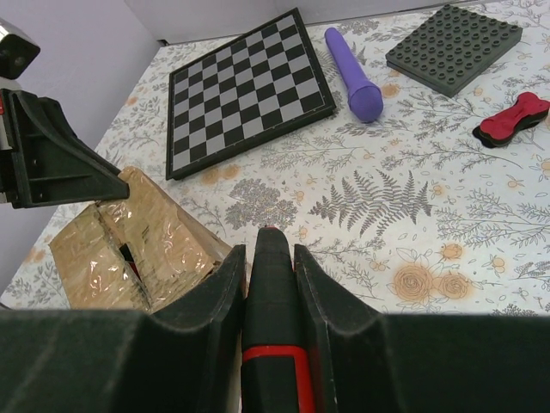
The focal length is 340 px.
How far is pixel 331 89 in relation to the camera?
1.858 feet

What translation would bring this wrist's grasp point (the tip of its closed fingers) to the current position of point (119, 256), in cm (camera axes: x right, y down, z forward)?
(-12.1, 1.8, 11.6)

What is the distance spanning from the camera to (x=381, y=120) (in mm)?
496

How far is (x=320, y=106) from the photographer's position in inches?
20.84

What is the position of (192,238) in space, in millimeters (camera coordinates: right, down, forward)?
(-59, 20, 241)

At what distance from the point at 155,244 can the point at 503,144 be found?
406 mm

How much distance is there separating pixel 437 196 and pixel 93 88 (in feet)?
2.60

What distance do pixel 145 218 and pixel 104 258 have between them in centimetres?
4.5

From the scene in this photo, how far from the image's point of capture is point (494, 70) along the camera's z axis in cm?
46.0

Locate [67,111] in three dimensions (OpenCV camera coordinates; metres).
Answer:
(-0.471, -0.224, 0.758)

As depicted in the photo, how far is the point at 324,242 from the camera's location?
0.44 metres

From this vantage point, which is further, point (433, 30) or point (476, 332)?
point (433, 30)

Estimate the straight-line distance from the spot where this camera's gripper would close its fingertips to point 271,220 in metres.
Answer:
0.34

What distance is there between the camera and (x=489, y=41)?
1.513 feet

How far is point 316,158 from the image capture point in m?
0.51

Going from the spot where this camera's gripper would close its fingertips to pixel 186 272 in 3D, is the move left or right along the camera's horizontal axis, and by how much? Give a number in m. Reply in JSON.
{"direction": "left", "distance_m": 0.059}

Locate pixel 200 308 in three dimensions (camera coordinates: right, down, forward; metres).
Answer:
(-0.018, 0.024, 0.081)

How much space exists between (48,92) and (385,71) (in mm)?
691

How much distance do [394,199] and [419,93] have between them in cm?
17.9

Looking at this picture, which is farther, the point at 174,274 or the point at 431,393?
the point at 174,274

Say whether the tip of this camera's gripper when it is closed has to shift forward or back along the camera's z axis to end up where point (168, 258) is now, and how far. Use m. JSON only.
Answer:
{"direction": "forward", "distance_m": 0.093}

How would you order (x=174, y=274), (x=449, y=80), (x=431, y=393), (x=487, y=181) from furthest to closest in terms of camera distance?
(x=449, y=80) → (x=487, y=181) → (x=174, y=274) → (x=431, y=393)

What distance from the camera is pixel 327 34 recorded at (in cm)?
60.0

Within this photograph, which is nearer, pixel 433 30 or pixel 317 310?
pixel 317 310

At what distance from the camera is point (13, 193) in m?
0.28

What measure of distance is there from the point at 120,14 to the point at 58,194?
2.424ft

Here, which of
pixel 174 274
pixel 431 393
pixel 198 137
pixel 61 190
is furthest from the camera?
pixel 198 137
